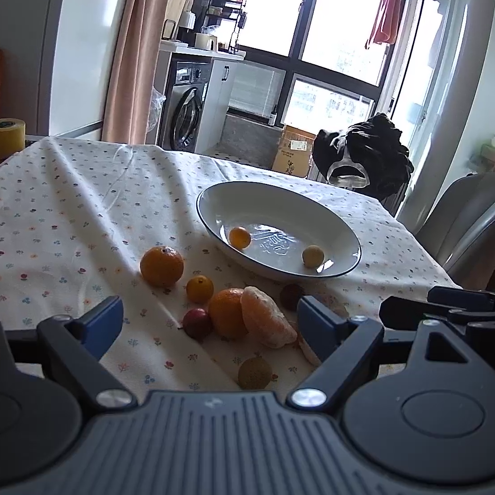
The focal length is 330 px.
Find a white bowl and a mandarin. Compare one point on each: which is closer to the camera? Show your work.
White bowl: at (338, 226), depth ≈ 42.3 cm
Mandarin: at (162, 266), depth ≈ 29.3 cm
Comparison: 29.3 < 42.3
Closer to the camera: mandarin
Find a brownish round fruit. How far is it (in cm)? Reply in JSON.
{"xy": [254, 372], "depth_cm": 22.1}
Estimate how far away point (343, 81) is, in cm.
250.9
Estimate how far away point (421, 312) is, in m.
0.153
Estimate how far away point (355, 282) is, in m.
0.375
